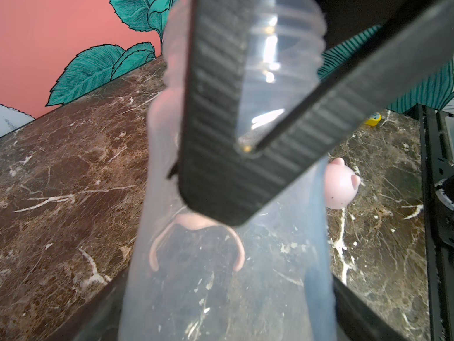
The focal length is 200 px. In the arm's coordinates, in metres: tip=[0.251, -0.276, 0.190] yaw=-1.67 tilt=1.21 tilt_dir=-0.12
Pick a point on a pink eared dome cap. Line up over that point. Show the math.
Pink eared dome cap: at (341, 186)
Spot straight below the gripper: (215, 319)
Error right in the image ≈ 0.191 m
Error up in the image ≈ 0.151 m
Image right, in the arm's axes = (cos(yaw), sin(yaw)) = (cos(-1.67), sin(-1.67)) = (-0.099, -0.995)
Image up, in the arm's axes = (-sin(yaw), cos(yaw)) = (0.995, -0.099)
Move = error right * image right + error up * image up = 0.191 * (-0.099, -0.995) + 0.151 * (0.995, -0.099) = (0.131, -0.205) m
New position = tip + move = (0.251, -0.276) + (0.131, -0.205) = (0.382, -0.481) m
Distance to move = sqrt(0.131^2 + (-0.205)^2) = 0.243 m
Lined up before the move (within 0.02 m)? 0.243 >= 0.02, so no
